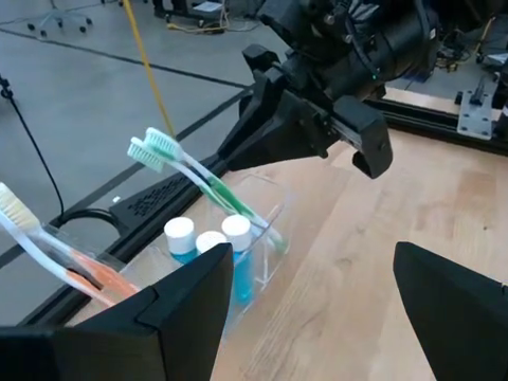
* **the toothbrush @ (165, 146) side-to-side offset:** Left by 4 inches
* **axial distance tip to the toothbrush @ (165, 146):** 7 inches
